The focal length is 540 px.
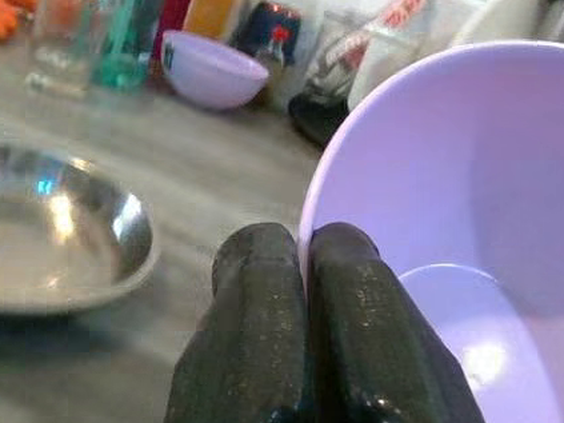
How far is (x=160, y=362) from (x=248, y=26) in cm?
60.4

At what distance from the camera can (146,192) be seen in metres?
0.411

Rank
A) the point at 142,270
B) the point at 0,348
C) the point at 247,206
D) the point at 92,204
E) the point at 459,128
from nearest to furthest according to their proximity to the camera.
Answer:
the point at 459,128, the point at 0,348, the point at 142,270, the point at 92,204, the point at 247,206

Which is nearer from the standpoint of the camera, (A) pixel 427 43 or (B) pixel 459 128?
(B) pixel 459 128

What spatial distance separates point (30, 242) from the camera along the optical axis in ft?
0.974

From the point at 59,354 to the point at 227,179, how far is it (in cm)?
28.4

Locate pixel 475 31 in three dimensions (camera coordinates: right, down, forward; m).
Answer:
(0.209, -0.196, 0.608)

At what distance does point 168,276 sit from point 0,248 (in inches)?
3.76

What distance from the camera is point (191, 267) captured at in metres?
0.345

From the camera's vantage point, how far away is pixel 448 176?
146 millimetres

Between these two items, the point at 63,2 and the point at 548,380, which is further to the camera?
the point at 63,2

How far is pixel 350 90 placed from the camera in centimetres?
75.2

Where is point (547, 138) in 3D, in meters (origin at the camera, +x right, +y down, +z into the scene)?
(0.067, -0.019, 0.144)

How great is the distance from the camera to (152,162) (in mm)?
471

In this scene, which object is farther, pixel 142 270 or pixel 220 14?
pixel 220 14

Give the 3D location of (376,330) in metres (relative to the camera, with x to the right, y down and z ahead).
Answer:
(0.011, 0.014, 0.066)

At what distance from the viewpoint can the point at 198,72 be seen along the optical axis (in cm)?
63.2

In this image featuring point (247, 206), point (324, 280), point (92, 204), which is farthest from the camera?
point (247, 206)

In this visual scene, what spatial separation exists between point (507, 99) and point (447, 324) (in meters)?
0.061

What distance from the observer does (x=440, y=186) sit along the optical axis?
147 millimetres

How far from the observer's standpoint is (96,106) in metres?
0.539

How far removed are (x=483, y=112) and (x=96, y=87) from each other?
0.527 meters
